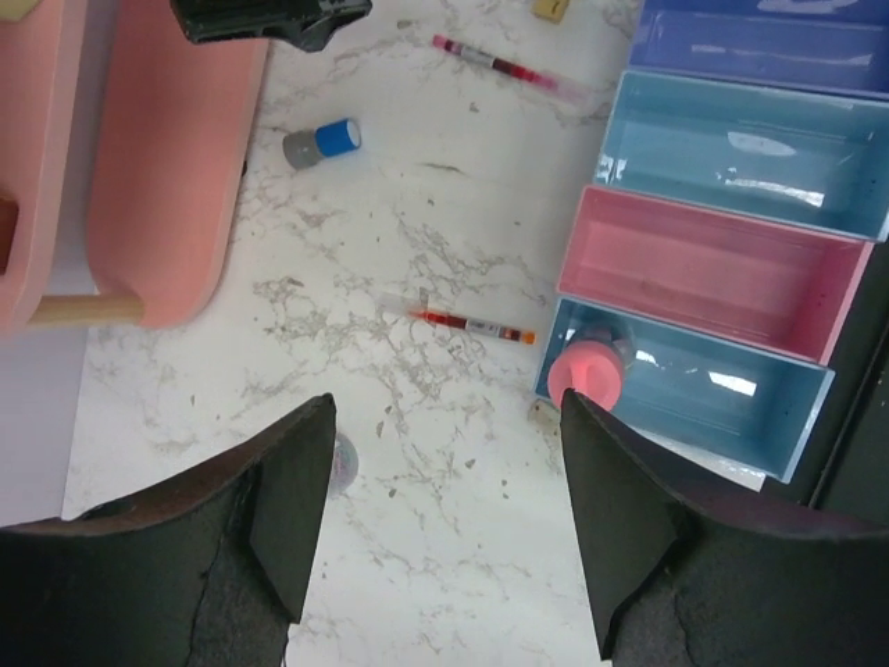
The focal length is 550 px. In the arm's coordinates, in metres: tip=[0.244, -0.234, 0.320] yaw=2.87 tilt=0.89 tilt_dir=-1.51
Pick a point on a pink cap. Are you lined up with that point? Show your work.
Pink cap: pixel (588, 368)
Going straight down, the gripper lands at: (567, 350)
Error right in the picture ≈ 0.013 m
Error up in the picture ≈ -0.009 m
Picture right, in the arm's axes = (cos(yaw), sin(yaw)) = (cos(2.87), sin(2.87)) = (-0.963, 0.268)
Picture up, in the arm's axes = (-sin(yaw), cos(yaw)) = (-0.268, -0.963)
Move = error right * picture right + error up * picture up = 0.013 * (-0.963, 0.268) + (-0.009) * (-0.268, -0.963) = (-0.010, 0.012) m
Goal = tip + move = (0.244, -0.234) + (-0.010, 0.012) = (0.234, -0.222) m
Distance to move = sqrt((-0.010)^2 + 0.012^2) = 0.016 m
Lined up (within 0.02 m)? 0.016 < 0.02, so yes
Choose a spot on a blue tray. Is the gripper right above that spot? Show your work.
Blue tray: pixel (736, 402)
Going straight down, the gripper lands at: (567, 350)
Error right in the picture ≈ 0.102 m
Error up in the picture ≈ -0.044 m
Picture right, in the arm's axes = (cos(yaw), sin(yaw)) = (cos(2.87), sin(2.87)) = (-0.963, 0.268)
Picture up, in the arm's axes = (-sin(yaw), cos(yaw)) = (-0.268, -0.963)
Move = error right * picture right + error up * picture up = 0.102 * (-0.963, 0.268) + (-0.044) * (-0.268, -0.963) = (-0.086, 0.070) m
Goal = tip + move = (0.244, -0.234) + (-0.086, 0.070) = (0.158, -0.164) m
Distance to move = sqrt((-0.086)^2 + 0.070^2) = 0.111 m
Lined up (within 0.02 m)? 0.111 >= 0.02, so no
